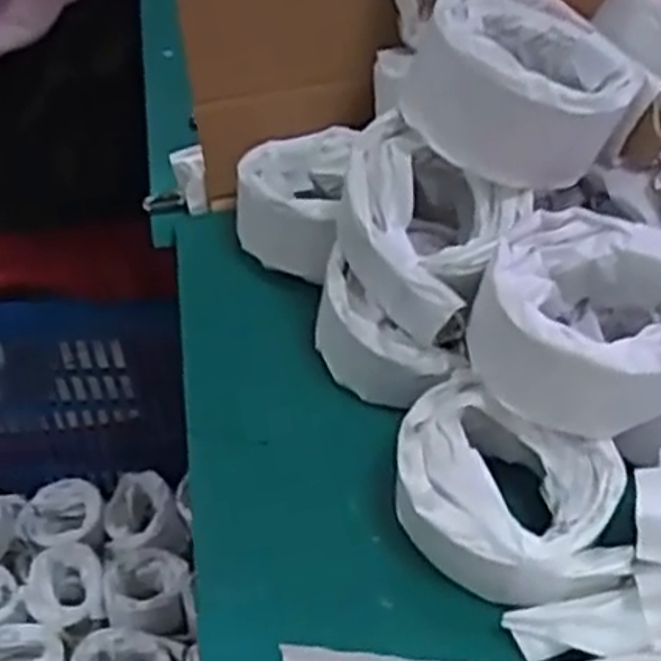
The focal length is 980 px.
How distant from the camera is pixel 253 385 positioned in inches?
21.95

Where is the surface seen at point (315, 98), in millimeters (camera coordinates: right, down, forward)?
(-9, -144, 608)

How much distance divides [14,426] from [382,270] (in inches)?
36.63

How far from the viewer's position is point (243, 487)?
0.502m

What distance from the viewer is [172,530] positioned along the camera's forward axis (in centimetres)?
118.1

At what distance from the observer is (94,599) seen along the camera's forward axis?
1136 mm

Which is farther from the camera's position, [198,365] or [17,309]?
[17,309]

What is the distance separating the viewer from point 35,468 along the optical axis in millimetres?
1250

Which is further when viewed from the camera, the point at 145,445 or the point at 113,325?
the point at 145,445

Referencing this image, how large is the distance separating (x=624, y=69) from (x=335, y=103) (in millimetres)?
201

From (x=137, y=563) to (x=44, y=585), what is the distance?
115mm

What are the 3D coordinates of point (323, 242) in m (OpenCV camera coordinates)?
(-0.004, -0.048, 0.535)

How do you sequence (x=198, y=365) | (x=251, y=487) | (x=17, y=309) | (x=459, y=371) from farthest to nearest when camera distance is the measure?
(x=17, y=309) → (x=198, y=365) → (x=251, y=487) → (x=459, y=371)

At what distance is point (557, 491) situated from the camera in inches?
17.61

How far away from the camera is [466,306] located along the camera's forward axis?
449 mm

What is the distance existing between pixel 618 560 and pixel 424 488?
0.273 ft

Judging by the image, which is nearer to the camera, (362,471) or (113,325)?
(362,471)

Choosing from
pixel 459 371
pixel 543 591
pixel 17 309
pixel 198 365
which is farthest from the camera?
pixel 17 309

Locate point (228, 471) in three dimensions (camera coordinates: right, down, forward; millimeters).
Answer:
(-55, 75, 519)

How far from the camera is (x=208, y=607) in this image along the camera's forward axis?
1.484ft

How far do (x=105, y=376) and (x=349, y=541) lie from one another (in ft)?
2.290

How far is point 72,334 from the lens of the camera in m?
1.055

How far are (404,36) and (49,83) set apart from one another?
52.4 centimetres
